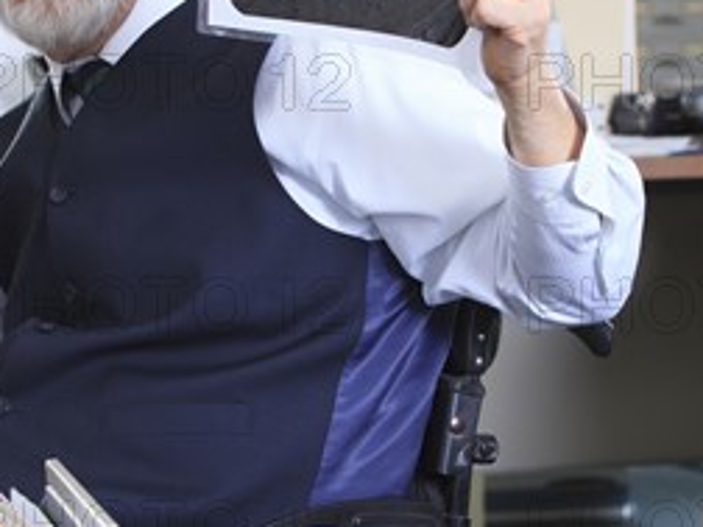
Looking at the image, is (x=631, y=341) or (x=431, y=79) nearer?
(x=431, y=79)

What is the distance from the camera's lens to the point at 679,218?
11.3 ft

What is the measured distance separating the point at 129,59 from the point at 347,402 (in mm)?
389

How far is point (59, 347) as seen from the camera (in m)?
1.90

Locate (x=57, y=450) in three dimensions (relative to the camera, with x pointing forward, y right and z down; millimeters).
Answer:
(1873, -243, 154)

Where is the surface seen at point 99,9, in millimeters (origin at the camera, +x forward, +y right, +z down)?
(2001, -224, -225)

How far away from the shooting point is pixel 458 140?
70.7 inches

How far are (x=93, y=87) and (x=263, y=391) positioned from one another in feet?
1.15

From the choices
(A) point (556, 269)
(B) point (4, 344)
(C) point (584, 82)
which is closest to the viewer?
(A) point (556, 269)

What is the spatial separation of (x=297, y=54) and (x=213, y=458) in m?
0.34

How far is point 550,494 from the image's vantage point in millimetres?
4416

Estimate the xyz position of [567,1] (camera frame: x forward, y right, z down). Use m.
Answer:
(3.32, 0.32, -0.38)

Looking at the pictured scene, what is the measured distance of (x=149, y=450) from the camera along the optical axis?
5.97ft

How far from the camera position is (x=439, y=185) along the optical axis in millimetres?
1782

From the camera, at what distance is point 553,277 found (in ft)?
5.52

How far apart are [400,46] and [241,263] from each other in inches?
10.3

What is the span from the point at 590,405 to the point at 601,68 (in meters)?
0.51

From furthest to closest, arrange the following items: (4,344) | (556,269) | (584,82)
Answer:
(584,82) → (4,344) → (556,269)

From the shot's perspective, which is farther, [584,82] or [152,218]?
[584,82]

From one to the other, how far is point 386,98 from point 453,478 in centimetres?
31

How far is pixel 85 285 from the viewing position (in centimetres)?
191

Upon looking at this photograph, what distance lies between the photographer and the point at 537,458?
135 inches

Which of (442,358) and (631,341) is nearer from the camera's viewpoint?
(442,358)
